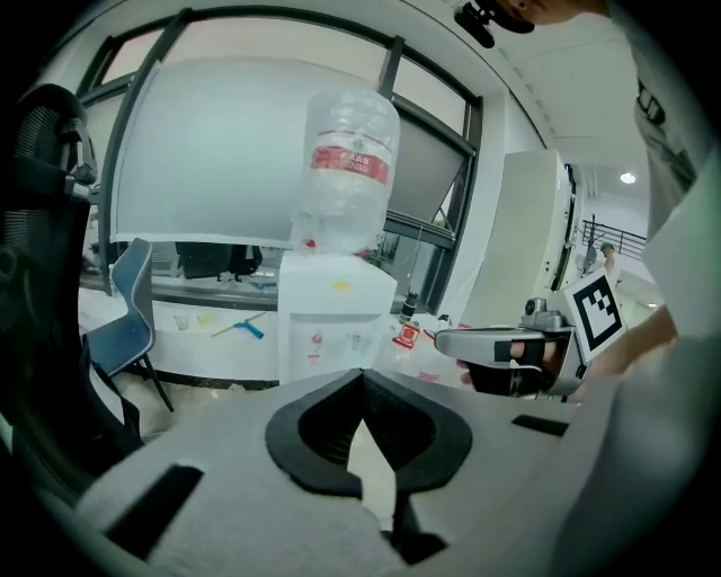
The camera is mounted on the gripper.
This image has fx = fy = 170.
Would the spot at (256, 379) be farther from the viewpoint than the dispenser seen at (334, 326)? Return JSON.
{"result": true}
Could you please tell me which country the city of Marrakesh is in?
Morocco
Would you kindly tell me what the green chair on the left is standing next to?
The chair on the left is actually blue-grey rather than green, and it stands near the window.
what is distance of the spot at (266, 174) to the camera
(Unit: m) Return JSON.
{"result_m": 0.763}
Tell me which of the spot at (355, 184) and the spot at (216, 177) sits nearer to the lens. Return JSON.
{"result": "spot at (355, 184)"}
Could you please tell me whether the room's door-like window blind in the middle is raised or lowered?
Mostly lowered
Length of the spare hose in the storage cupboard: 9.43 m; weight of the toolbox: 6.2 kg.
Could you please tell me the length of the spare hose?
The spare hose is 9.43 m long.
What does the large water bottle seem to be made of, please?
It seems to be made of clear plastic.
